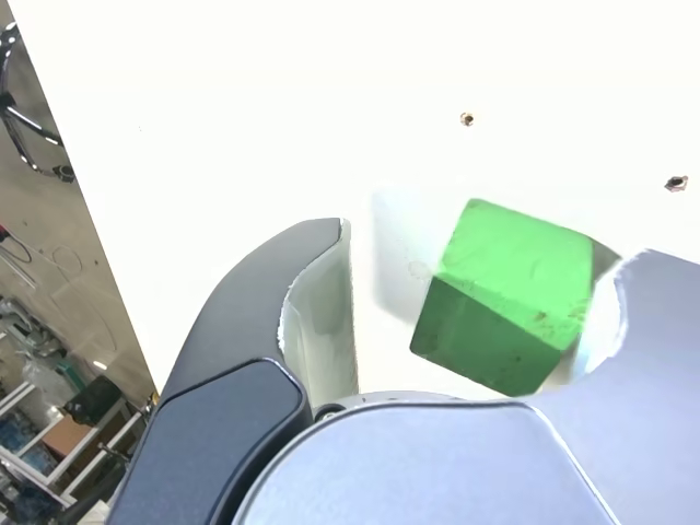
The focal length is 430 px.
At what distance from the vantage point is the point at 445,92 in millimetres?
125

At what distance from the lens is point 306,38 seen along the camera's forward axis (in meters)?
0.135

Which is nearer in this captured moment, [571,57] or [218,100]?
[571,57]

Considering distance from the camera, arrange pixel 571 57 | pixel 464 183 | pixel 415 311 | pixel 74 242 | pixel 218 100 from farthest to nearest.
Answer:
pixel 74 242, pixel 415 311, pixel 218 100, pixel 464 183, pixel 571 57

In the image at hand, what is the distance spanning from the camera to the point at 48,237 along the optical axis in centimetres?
208.8

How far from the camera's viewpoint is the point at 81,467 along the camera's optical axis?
3.065 m

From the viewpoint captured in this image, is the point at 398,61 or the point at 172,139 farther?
the point at 172,139

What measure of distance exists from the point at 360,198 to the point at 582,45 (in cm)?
8.4

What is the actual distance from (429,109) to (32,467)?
12.653ft

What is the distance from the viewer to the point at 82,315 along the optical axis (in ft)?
8.304

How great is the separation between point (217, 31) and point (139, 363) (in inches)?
111.81

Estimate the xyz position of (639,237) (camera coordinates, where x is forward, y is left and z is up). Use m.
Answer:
(0.124, -0.086, 0.007)

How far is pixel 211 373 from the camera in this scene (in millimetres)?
73

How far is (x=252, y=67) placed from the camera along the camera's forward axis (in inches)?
5.91

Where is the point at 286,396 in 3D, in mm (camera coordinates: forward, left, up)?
(67, 10, -21)

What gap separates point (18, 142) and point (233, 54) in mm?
1758

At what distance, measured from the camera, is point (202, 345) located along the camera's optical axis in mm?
79

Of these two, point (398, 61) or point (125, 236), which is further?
point (125, 236)

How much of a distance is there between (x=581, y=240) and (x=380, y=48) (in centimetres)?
8.2

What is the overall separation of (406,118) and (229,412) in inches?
4.14

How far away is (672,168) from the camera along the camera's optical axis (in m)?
0.110

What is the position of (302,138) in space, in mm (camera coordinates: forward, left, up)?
(159, 17, 46)

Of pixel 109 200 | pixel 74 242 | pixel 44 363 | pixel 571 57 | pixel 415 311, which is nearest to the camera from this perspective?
pixel 571 57
